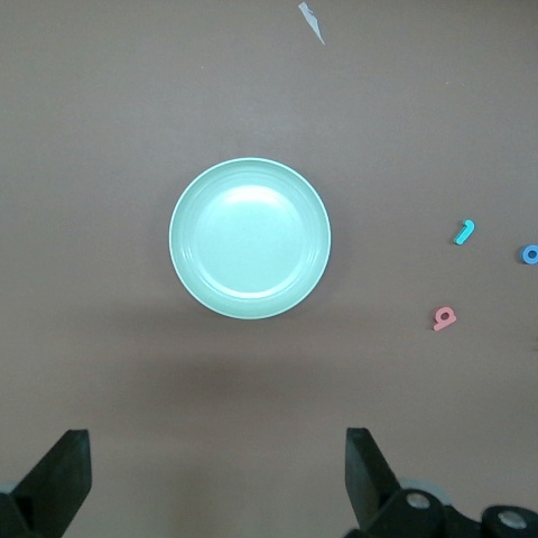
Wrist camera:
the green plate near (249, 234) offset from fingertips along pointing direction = 15.5 inches.
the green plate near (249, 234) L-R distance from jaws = Right by 0.5 inches.
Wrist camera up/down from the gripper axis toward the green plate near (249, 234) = Up.
